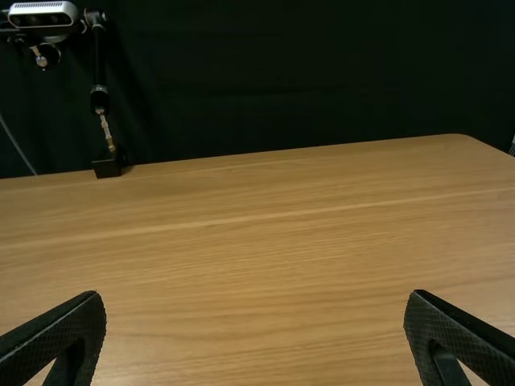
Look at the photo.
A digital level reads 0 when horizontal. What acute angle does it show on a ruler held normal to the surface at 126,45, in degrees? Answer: 2 degrees
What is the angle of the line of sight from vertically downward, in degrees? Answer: 61 degrees
